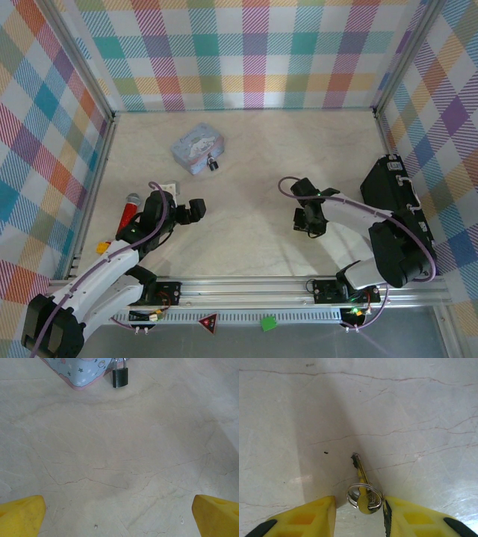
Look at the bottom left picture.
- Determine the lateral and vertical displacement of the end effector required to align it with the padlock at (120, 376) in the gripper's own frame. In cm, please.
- right 0.5 centimeters, up 7.2 centimeters
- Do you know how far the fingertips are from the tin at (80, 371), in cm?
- about 18.4 centimeters
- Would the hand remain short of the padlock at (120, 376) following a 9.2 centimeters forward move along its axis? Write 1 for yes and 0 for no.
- 1
